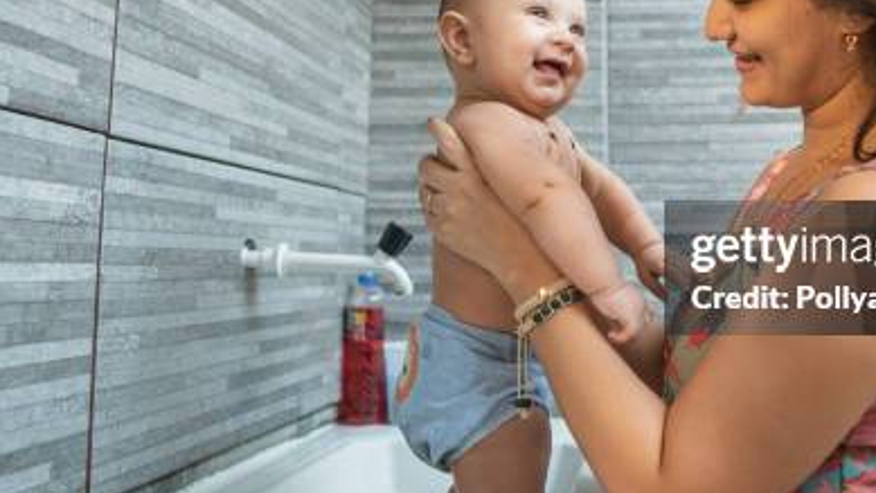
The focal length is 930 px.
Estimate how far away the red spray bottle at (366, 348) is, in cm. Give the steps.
Endpoints: (363, 273), (362, 425)
Actual span ≈ 26.3 cm
Apparent span = √((363 - 362)² + (425 - 273)²) = 152 px
Distance = focal length × actual span / apparent span = 930 × 26.3 / 152 = 160.9 cm
